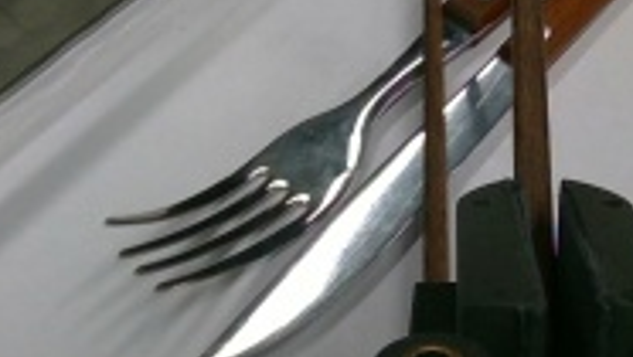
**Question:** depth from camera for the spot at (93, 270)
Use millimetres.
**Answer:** 172 mm

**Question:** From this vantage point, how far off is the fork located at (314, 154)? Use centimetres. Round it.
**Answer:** 18 cm

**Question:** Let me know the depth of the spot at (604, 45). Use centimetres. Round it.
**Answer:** 19 cm

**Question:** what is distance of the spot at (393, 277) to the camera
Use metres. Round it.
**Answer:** 0.16 m

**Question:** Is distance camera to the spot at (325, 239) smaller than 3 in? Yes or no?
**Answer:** no

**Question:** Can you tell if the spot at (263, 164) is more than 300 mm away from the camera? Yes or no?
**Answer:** no

